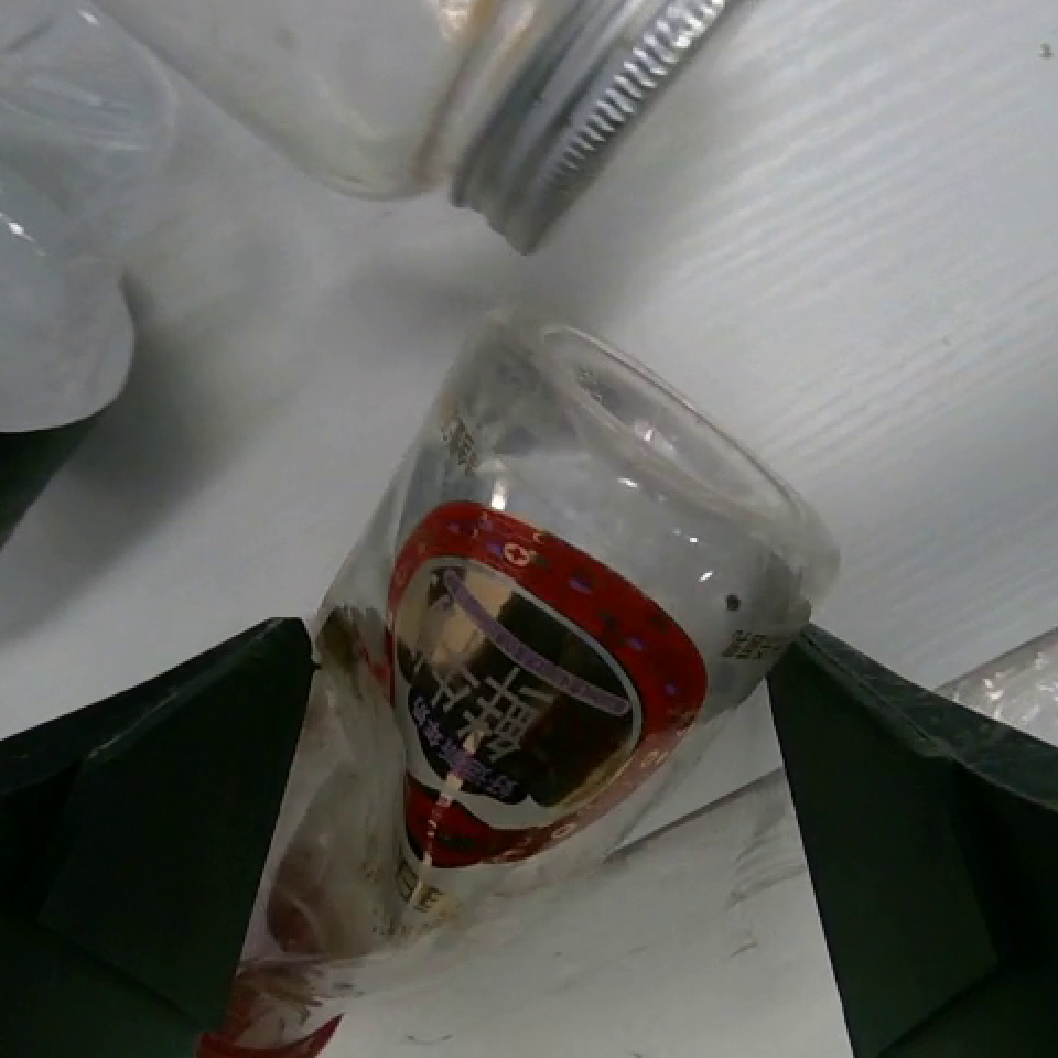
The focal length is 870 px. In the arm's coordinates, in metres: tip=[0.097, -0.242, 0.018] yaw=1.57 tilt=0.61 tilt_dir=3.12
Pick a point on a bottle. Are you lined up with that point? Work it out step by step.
Bottle: pixel (501, 100)
Going straight down, the gripper lands at: (534, 635)
Gap right in the image ~ -0.001 m
Gap up in the image ~ 0.075 m
Image right, in the arm's axes = (cos(yaw), sin(yaw)) = (cos(1.57), sin(1.57)) = (0.001, 1.000)
Image up, in the arm's axes = (-sin(yaw), cos(yaw)) = (-1.000, 0.001)
Move = gap right * image right + gap up * image up = -0.001 * (0.001, 1.000) + 0.075 * (-1.000, 0.001) = (-0.075, -0.001) m
New position = tip + move = (0.097, -0.242) + (-0.075, -0.001) = (0.022, -0.243) m
Distance to move = sqrt((-0.075)**2 + (-0.001)**2) = 0.075 m
Lined up (within 0.02 m)? 0.075 >= 0.02, so no
